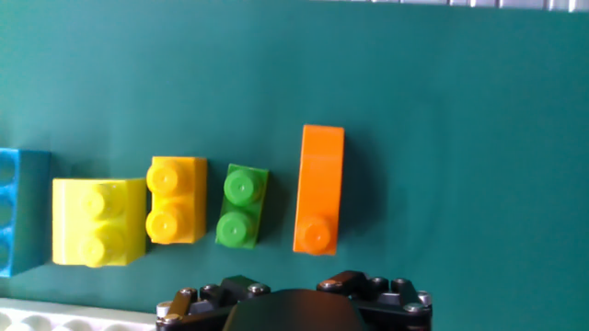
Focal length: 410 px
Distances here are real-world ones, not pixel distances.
- point column 464, row 194–point column 519, row 48 distance: 126 millimeters.
- point column 220, row 164 depth: 344 millimeters.
- point column 529, row 86 depth from viewpoint: 338 millimeters.
